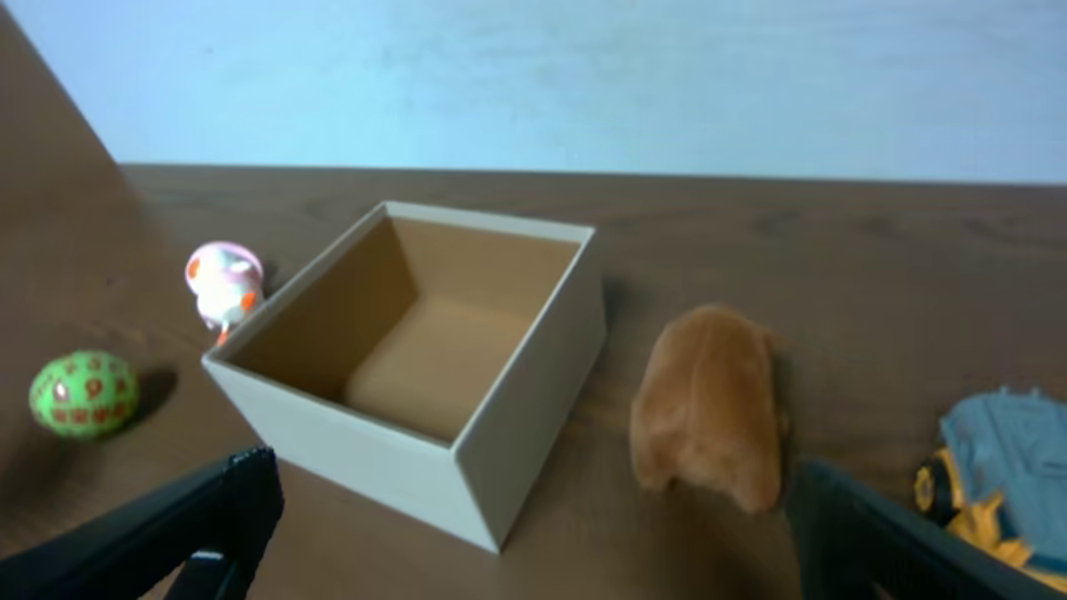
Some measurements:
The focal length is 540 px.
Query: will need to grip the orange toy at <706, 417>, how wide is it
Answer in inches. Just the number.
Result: 2.9
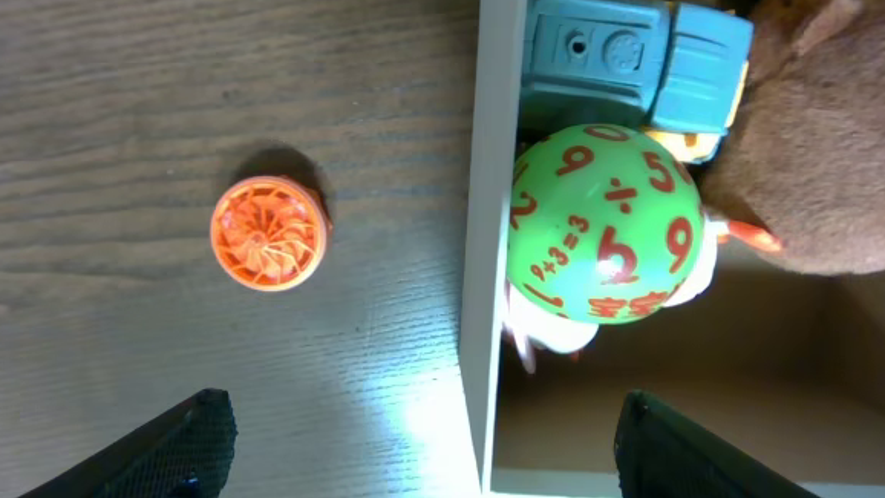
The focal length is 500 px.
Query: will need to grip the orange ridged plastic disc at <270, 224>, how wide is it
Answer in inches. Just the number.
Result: 2.0
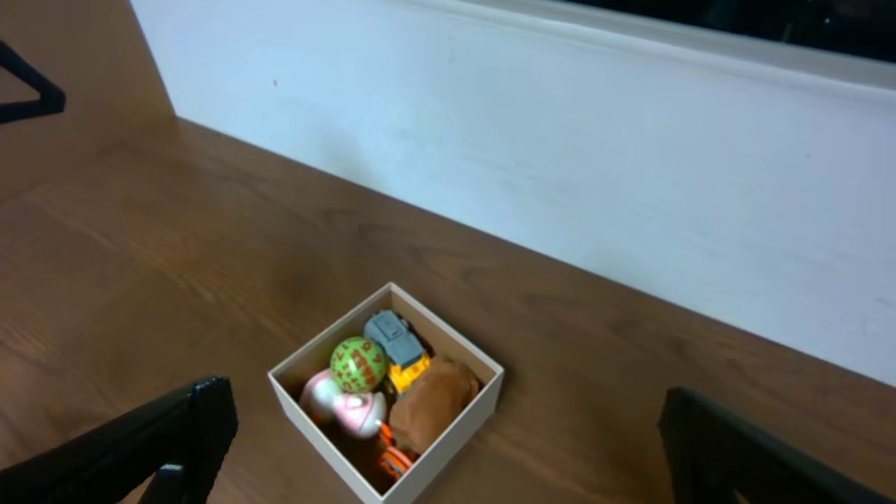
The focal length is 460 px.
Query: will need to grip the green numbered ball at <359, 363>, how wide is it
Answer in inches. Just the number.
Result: 2.5
